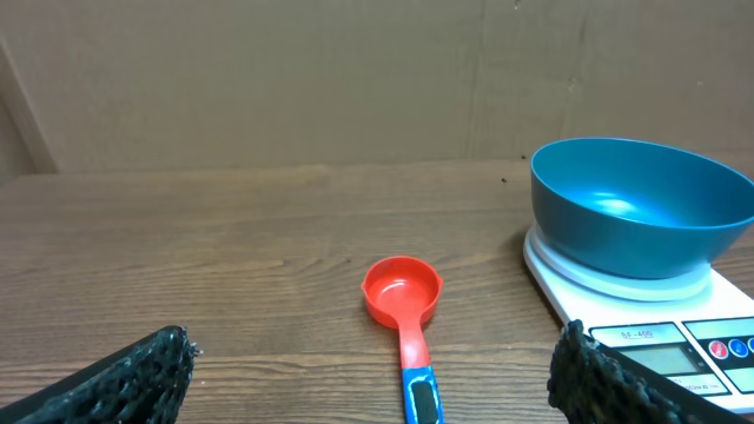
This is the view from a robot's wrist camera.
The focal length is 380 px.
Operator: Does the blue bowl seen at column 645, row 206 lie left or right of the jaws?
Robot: right
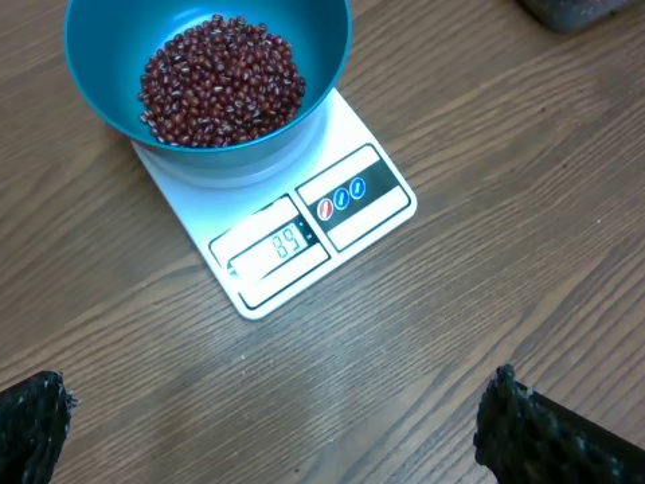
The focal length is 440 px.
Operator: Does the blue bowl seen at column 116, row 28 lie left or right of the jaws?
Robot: left
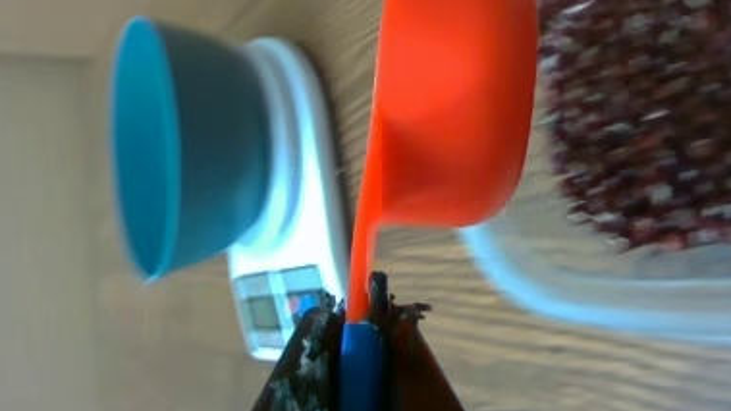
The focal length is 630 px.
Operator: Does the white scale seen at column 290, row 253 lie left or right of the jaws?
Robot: left
